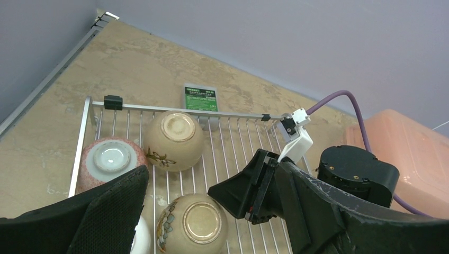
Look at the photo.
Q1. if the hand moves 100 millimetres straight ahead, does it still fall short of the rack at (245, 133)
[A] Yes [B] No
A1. [A] Yes

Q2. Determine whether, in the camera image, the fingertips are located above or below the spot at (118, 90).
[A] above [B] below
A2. [B] below

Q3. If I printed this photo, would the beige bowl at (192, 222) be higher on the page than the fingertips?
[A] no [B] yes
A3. [A] no

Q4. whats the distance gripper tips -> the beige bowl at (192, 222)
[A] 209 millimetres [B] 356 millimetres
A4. [A] 209 millimetres

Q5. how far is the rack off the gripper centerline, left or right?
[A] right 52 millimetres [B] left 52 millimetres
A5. [A] right 52 millimetres

